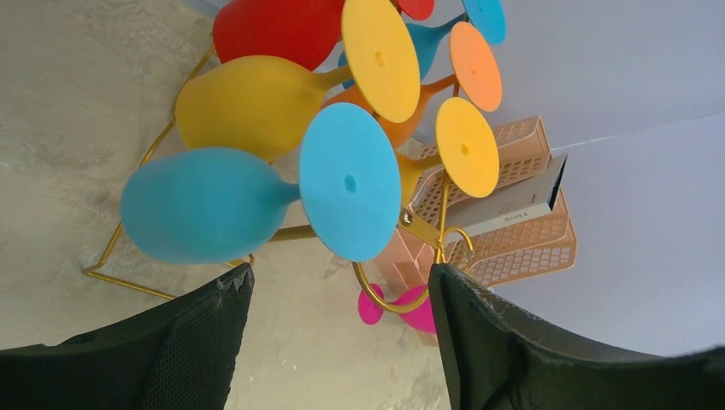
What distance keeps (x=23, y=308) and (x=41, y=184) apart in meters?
0.114

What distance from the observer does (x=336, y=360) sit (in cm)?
60.1

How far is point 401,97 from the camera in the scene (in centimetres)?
22.0

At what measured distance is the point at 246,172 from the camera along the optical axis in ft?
0.703

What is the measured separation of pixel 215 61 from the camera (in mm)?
497

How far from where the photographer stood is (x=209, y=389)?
10.5 centimetres

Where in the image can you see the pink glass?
[416, 313]

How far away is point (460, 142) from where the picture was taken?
0.262 m

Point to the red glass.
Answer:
(274, 29)

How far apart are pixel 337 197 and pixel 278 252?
0.399 meters

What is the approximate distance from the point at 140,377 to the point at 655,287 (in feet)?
3.278

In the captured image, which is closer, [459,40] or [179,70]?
[459,40]

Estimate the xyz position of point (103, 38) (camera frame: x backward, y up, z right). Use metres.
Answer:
(-0.399, 0.187, -0.290)

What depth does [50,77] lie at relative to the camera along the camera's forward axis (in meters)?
0.359

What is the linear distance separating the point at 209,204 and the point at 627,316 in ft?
3.095

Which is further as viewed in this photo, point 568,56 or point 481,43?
point 568,56

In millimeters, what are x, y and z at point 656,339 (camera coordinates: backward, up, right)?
(-778, -281, 618)

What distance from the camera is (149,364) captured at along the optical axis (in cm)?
7.6

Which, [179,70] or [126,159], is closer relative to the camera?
[126,159]
